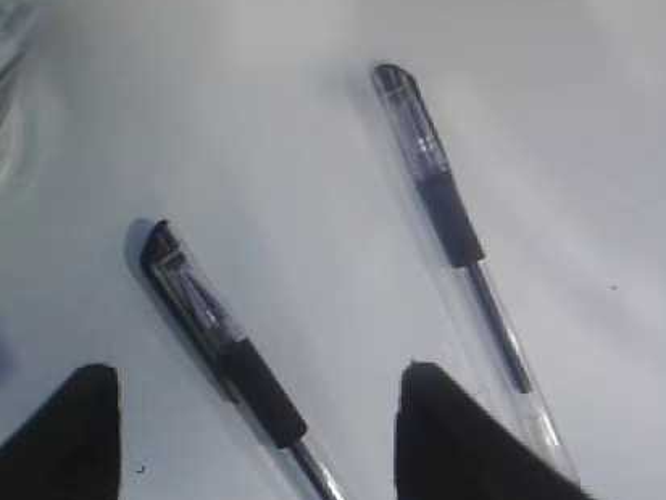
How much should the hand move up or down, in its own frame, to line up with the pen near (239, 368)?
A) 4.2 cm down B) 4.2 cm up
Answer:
A
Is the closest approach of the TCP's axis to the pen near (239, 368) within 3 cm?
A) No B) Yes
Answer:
A
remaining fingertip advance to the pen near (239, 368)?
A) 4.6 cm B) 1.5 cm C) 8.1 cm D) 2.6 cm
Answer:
C
